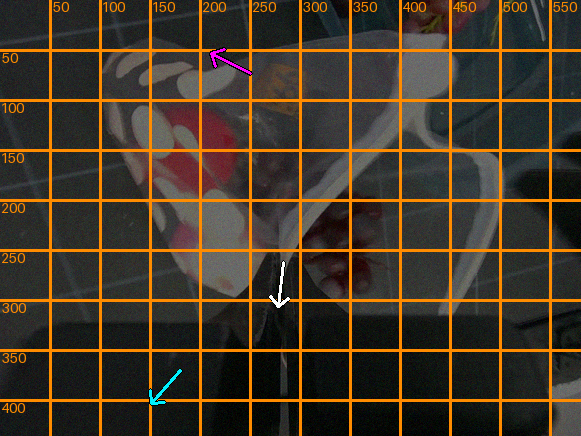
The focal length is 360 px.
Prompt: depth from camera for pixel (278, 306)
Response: Approximately 10 centimeters.

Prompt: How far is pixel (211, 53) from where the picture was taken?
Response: Approximately 30 centimeters.

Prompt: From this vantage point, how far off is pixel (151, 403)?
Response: Approximately 3 centimeters.

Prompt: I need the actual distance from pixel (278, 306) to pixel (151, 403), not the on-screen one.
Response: Approximately 7 centimeters.

